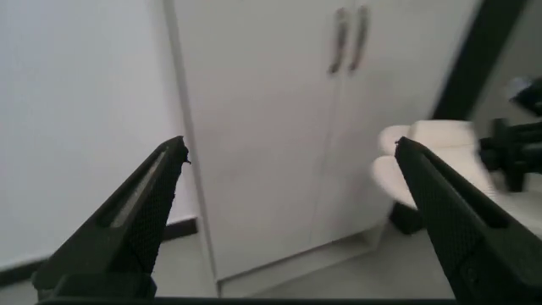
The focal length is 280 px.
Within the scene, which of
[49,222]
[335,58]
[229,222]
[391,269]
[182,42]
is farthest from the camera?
[391,269]

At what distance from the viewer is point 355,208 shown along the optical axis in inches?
31.26

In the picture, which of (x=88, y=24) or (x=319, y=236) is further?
(x=319, y=236)

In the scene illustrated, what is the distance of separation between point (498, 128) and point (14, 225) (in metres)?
1.014

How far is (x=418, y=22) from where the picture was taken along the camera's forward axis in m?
0.526

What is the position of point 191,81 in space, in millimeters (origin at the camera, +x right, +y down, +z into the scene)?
(-107, -105, 389)

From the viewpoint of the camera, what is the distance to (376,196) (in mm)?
804

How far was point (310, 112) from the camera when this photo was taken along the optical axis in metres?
0.517

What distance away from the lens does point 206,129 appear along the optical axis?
0.441 metres

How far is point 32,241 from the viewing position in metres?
0.737

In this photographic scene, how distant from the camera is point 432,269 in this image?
3.115 feet

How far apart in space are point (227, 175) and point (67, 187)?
478 millimetres

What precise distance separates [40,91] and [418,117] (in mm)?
860

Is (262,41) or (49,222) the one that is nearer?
(262,41)

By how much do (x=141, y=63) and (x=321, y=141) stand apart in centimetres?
44.0

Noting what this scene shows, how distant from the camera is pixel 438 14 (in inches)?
21.32

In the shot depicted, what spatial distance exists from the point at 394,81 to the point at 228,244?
1.680ft

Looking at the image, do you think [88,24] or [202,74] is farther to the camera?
[88,24]

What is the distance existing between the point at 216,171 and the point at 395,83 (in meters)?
0.416

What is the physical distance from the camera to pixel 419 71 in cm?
60.1

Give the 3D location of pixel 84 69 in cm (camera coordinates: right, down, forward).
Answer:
(-39.3, -18.6, 58.8)

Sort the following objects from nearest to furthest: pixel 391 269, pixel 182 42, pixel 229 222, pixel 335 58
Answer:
1. pixel 182 42
2. pixel 335 58
3. pixel 229 222
4. pixel 391 269

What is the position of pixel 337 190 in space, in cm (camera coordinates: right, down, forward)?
(17.7, 8.6, 69.6)
